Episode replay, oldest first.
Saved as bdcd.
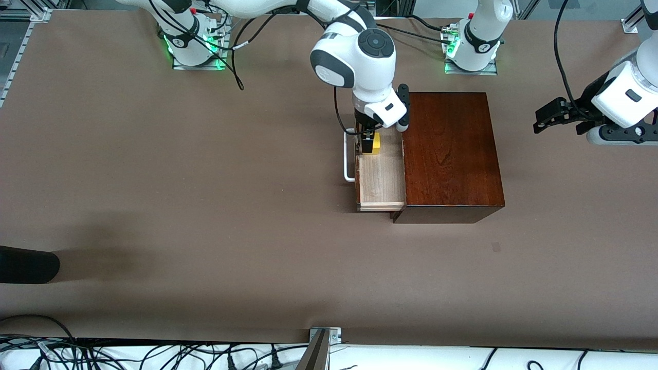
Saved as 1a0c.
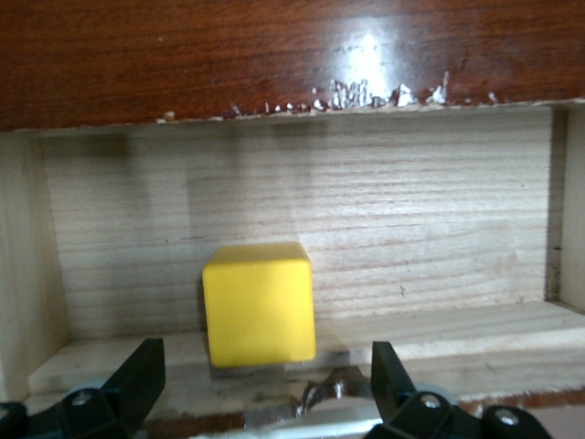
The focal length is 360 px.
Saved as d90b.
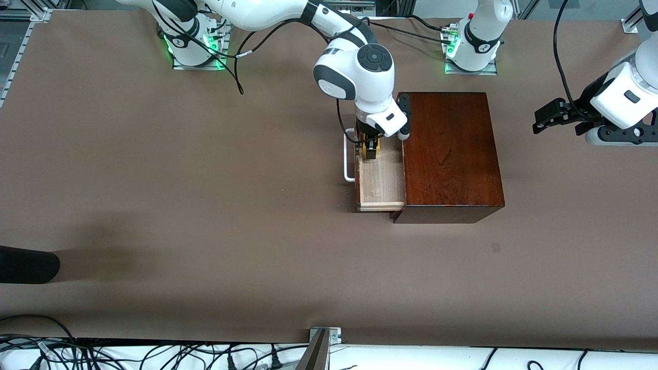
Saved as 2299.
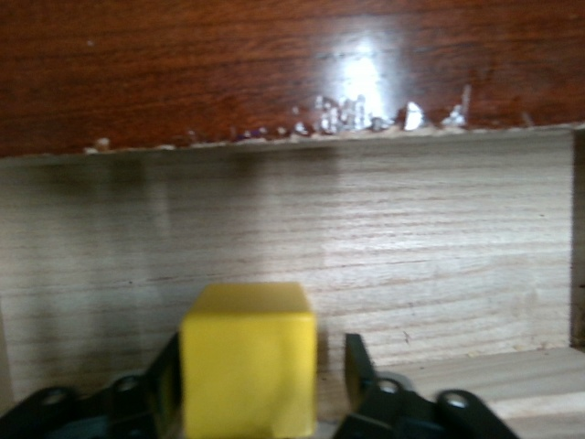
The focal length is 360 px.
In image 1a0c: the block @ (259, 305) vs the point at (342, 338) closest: block @ (259, 305)
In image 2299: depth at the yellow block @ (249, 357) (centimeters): 13
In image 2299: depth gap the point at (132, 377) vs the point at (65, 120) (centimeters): 3
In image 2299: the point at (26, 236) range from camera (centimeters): 16
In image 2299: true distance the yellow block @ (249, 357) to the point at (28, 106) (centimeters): 10
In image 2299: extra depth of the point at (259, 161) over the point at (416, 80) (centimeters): 8
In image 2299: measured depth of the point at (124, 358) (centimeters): 17
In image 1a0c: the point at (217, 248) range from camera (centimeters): 20
